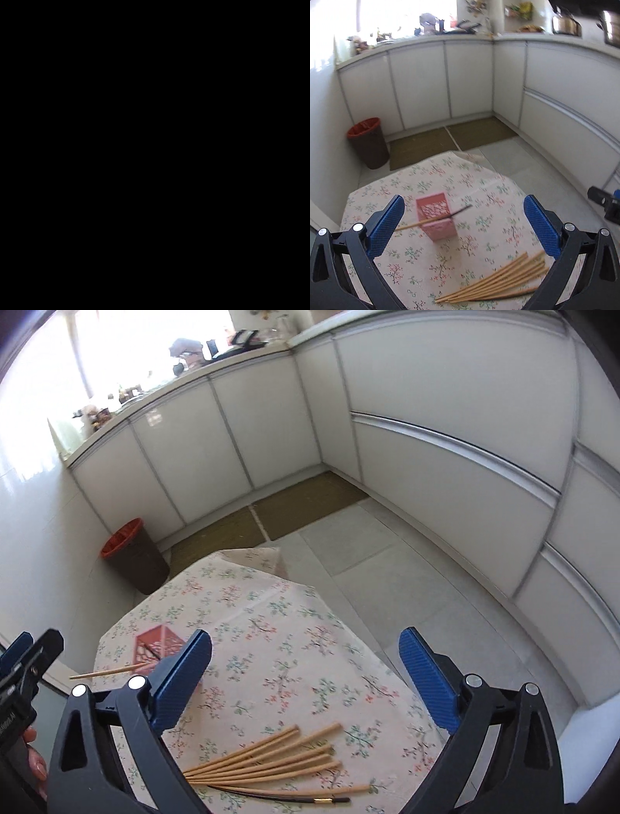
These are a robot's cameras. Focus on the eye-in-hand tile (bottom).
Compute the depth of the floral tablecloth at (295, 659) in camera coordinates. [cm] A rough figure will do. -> about 34 cm
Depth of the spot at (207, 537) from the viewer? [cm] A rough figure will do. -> about 114 cm
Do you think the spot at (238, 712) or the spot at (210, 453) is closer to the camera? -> the spot at (238, 712)
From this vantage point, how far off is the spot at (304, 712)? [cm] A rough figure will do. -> about 28 cm
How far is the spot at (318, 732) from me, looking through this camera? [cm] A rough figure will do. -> about 25 cm
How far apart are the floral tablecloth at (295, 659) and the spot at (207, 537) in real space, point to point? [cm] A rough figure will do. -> about 98 cm
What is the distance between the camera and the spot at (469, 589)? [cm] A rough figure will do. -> about 60 cm
